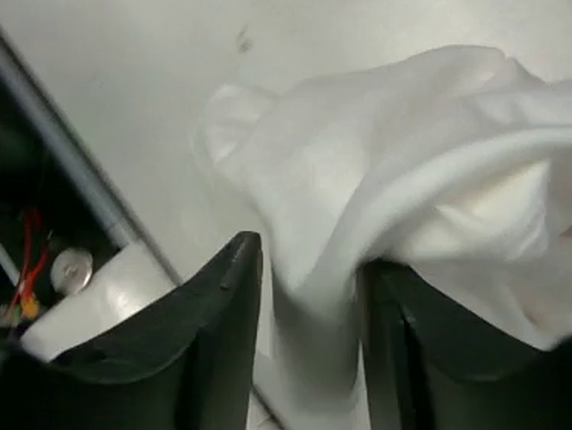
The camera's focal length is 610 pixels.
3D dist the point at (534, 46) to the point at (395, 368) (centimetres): 38
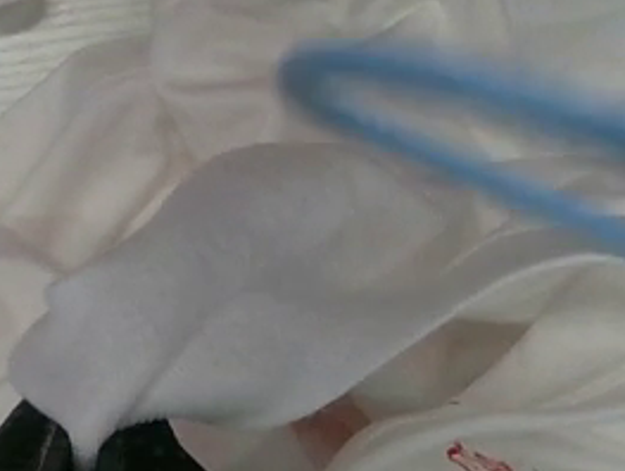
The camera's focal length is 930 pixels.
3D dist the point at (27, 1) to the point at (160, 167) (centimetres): 8
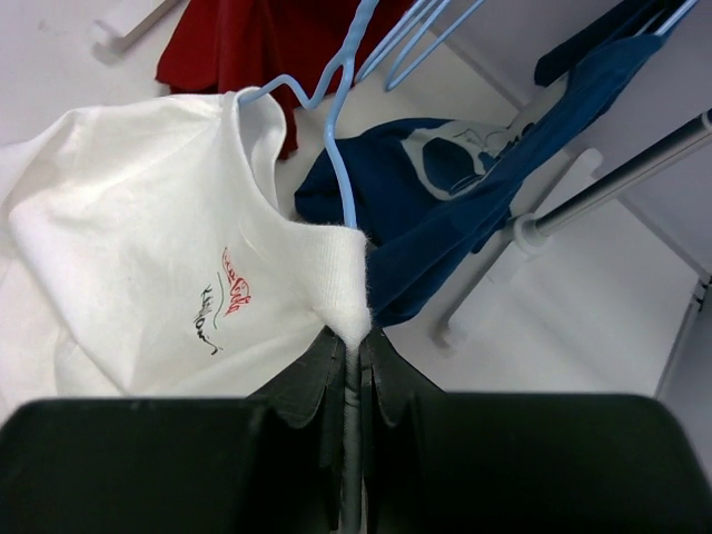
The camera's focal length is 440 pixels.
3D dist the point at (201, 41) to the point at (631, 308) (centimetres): 63
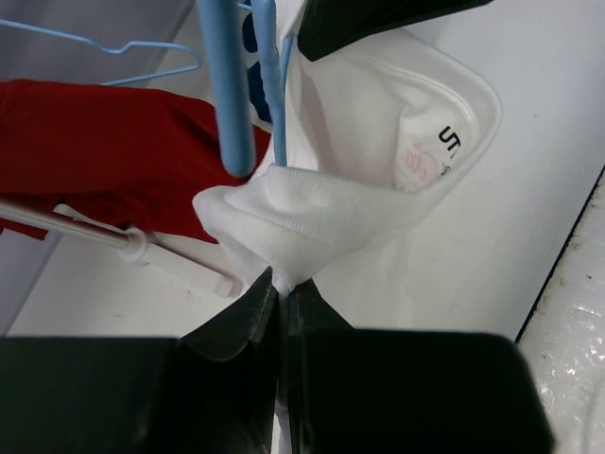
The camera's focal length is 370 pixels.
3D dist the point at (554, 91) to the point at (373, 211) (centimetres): 49
